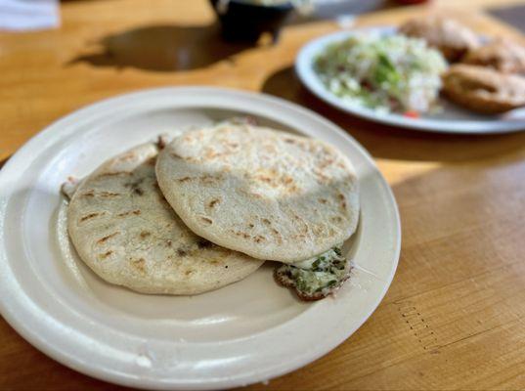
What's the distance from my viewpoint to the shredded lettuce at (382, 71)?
About 64.8 cm
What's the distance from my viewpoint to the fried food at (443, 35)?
About 70.1 cm
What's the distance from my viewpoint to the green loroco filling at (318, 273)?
About 44.8 cm
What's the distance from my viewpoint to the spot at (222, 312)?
About 44.0 cm
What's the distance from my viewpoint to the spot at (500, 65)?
About 66.1 cm
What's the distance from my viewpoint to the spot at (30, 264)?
About 43.7 cm
